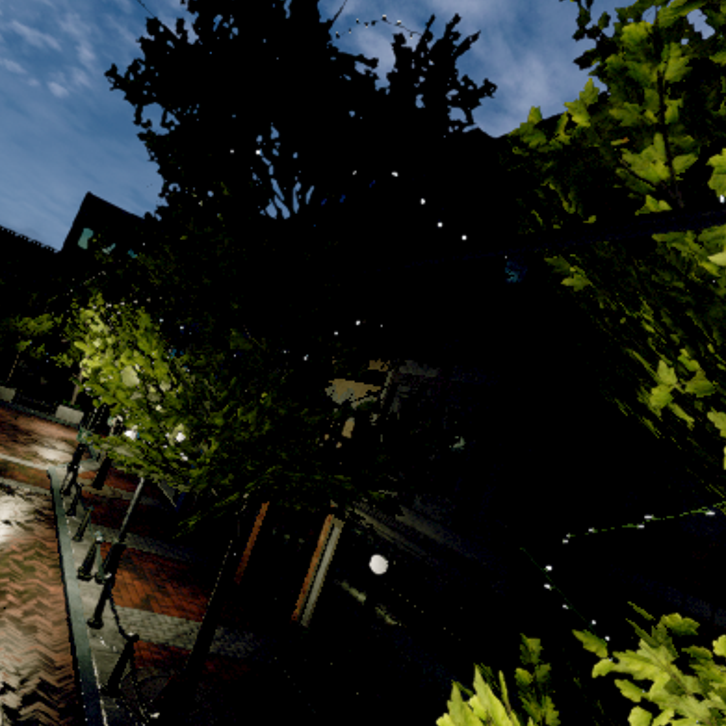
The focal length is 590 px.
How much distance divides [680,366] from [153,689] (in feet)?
30.1

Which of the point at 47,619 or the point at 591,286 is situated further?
the point at 47,619

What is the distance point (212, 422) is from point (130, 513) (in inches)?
242

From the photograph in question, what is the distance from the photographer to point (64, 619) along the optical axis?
33.3 feet

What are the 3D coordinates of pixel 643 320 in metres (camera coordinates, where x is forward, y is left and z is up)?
(2.42, -1.07, 0.17)

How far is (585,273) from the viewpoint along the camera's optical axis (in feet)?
8.52

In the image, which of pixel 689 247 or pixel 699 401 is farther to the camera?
pixel 699 401

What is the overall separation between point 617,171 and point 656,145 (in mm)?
159

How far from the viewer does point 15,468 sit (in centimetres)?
1821

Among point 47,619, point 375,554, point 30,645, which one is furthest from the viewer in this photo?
point 375,554

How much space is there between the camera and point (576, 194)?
2.60 m

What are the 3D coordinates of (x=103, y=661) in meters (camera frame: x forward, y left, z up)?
(9.05, 4.06, -4.60)

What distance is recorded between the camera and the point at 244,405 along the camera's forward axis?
23.6 ft

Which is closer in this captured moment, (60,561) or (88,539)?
(60,561)

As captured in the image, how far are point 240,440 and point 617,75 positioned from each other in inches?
224

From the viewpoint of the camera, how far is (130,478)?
2319 centimetres

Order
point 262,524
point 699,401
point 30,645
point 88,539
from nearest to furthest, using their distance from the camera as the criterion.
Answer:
point 699,401 < point 30,645 < point 88,539 < point 262,524

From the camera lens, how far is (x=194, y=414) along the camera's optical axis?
746cm

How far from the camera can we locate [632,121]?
8.00 ft

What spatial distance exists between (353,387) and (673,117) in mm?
12802

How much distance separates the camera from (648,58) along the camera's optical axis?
236 centimetres

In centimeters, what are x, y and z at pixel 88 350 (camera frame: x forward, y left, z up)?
(1930, 940, 47)

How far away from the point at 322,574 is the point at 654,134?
11.7 meters
